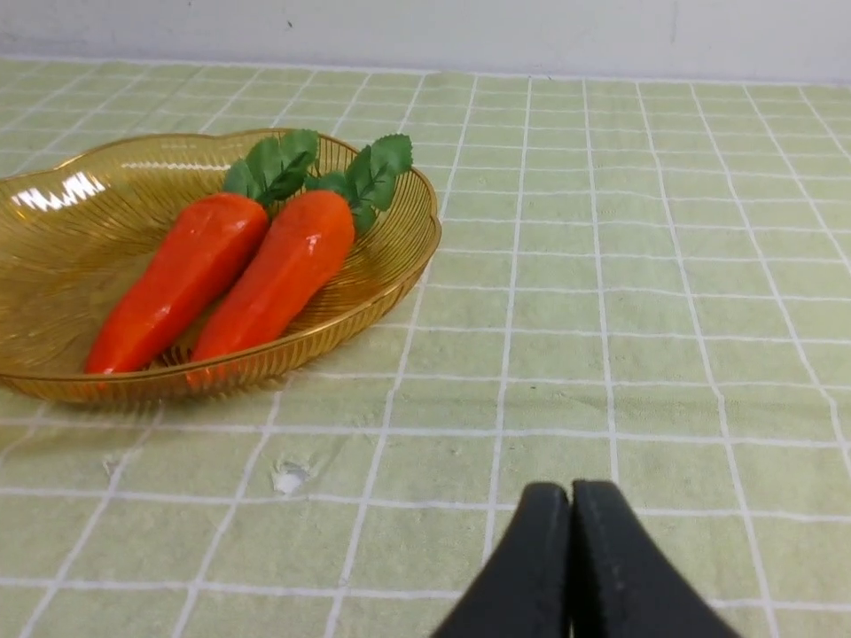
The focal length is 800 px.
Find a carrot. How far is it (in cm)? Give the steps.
Position in the image: (328, 215)
Edges: (270, 226), (334, 275)
Span in pixels = √((334 - 270)² + (275 - 226)²) = 81 px
Physical span ≈ 3.9 cm
Distance = focal length · physical span / span in pixels = 800 · 3.9 / 81 = 38.5 cm
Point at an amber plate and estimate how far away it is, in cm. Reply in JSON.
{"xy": [64, 227], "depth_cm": 44.2}
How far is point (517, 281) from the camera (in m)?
0.445
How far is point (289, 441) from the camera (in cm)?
33.7
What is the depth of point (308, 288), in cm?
39.1
